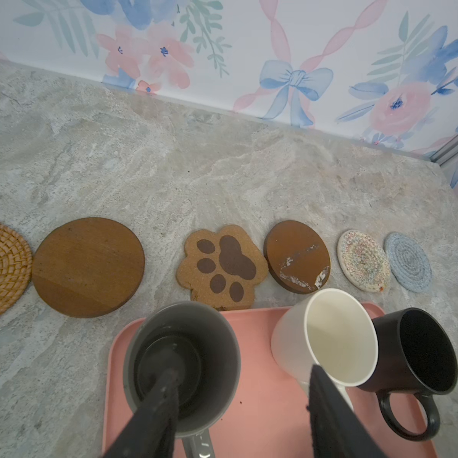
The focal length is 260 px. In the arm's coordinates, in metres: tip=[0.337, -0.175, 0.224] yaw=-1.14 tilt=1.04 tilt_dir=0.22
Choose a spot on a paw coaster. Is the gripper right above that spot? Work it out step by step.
Paw coaster: at (223, 268)
Where the gripper would land: (174, 390)
Error right in the picture ~ 0.046 m
Error up in the picture ~ 0.129 m
Picture right, in the arm's axes = (cos(yaw), sin(yaw)) = (cos(-1.14), sin(-1.14)) = (0.418, -0.909)
Picture up, in the arm's axes = (-sin(yaw), cos(yaw)) = (0.909, 0.418)
Move = error right * picture right + error up * picture up = 0.046 * (0.418, -0.909) + 0.129 * (0.909, 0.418) = (0.136, 0.012) m
Target = tip + move = (0.337, -0.175) + (0.136, 0.012) = (0.473, -0.163) m
Distance to move = sqrt(0.136**2 + 0.012**2) = 0.137 m
Lined up (within 0.02 m)? 0.137 >= 0.02, so no
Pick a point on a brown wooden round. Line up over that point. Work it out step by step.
Brown wooden round: at (89, 256)
Where the gripper would land: (174, 390)
Error right in the picture ~ -0.108 m
Error up in the picture ~ 0.120 m
Picture right, in the arm's axes = (cos(yaw), sin(yaw)) = (cos(-1.14), sin(-1.14)) = (0.418, -0.909)
Picture up, in the arm's axes = (-sin(yaw), cos(yaw)) = (0.909, 0.418)
Move = error right * picture right + error up * picture up = -0.108 * (0.418, -0.909) + 0.120 * (0.909, 0.418) = (0.064, 0.148) m
Target = tip + move = (0.337, -0.175) + (0.064, 0.148) = (0.401, -0.027) m
Distance to move = sqrt(0.064**2 + 0.148**2) = 0.161 m
Already lined up (within 0.02 m)? 0.161 >= 0.02, so no
